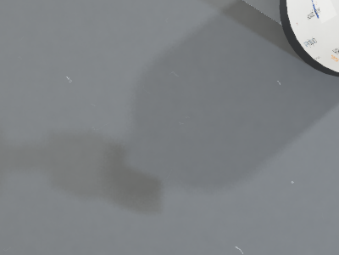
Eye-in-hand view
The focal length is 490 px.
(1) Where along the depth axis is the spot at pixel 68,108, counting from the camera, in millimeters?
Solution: 240 mm.
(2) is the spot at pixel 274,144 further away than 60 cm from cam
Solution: No.
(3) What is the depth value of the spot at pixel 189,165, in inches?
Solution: 9.5 in.
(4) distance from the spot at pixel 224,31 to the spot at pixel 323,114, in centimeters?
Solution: 6.4 cm.
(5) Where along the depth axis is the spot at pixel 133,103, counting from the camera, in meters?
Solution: 0.240 m.
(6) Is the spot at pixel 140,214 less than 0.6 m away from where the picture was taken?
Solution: Yes.
